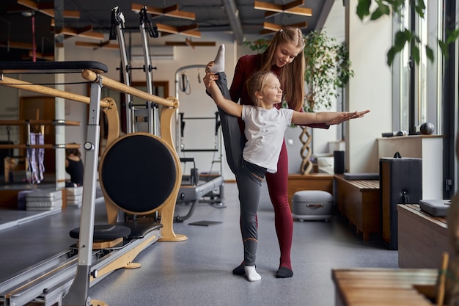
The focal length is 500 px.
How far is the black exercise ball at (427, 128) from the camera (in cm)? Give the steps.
Edge pixels: (419, 128), (434, 128)
Actual size ~ 11.2 cm
Size in pixels = 434 - 419 = 15 px
Distance = focal length * actual size / size in pixels = 500 * 11.2 / 15 = 373.3 cm
